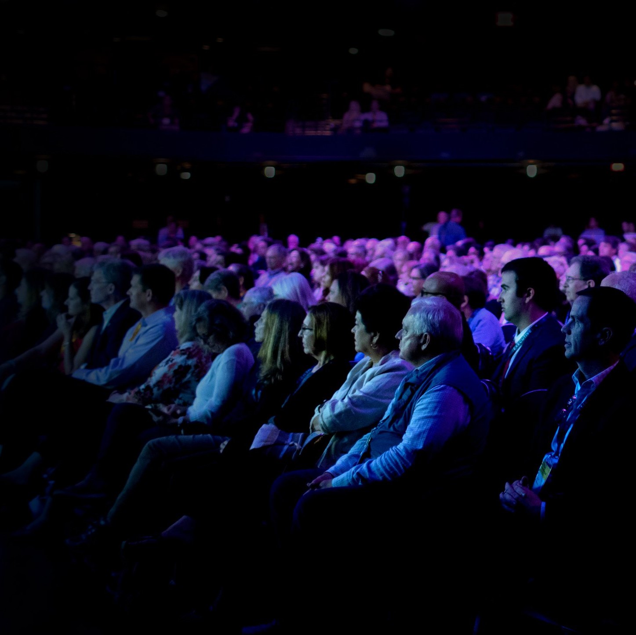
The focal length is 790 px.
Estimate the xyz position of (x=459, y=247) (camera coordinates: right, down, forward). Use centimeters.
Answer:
(161, -79, 902)

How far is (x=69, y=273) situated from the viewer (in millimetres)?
5047

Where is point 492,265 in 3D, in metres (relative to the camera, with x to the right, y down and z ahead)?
(1.64, -0.49, 7.46)

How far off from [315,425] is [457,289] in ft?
3.70

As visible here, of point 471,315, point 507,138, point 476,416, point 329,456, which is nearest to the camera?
point 476,416

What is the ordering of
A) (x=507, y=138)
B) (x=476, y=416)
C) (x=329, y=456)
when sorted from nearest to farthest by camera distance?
(x=476, y=416), (x=329, y=456), (x=507, y=138)

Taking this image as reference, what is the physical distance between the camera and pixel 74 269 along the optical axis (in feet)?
22.0

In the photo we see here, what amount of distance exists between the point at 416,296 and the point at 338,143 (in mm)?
10281

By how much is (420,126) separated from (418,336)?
12.8m

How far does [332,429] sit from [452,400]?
0.60 metres

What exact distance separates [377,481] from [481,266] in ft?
19.5

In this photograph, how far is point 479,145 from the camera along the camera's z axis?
14.6 m

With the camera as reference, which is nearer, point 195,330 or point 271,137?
point 195,330

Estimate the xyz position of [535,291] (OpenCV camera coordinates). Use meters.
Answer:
(0.94, -0.11, 3.43)

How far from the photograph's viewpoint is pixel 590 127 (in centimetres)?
1405

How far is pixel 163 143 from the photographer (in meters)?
14.9

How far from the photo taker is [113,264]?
192 inches

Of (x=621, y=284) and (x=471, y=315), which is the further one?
(x=471, y=315)

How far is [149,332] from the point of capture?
430cm

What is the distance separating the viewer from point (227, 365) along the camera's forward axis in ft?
11.9

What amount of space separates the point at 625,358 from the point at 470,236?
13.4m

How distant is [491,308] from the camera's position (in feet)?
18.4
